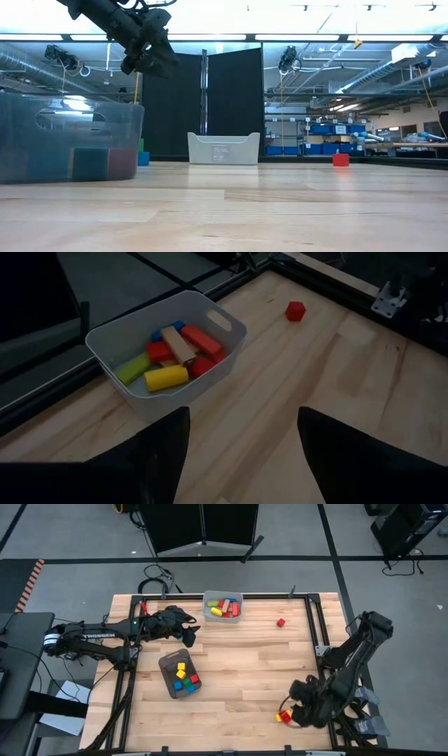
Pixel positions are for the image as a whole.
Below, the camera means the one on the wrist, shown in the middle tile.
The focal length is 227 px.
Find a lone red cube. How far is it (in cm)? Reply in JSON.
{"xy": [295, 310], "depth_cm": 48.3}
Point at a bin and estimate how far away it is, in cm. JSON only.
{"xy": [231, 332], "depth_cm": 36.5}
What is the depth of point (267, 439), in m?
0.33
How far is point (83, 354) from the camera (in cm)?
142.5
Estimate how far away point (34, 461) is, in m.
0.28
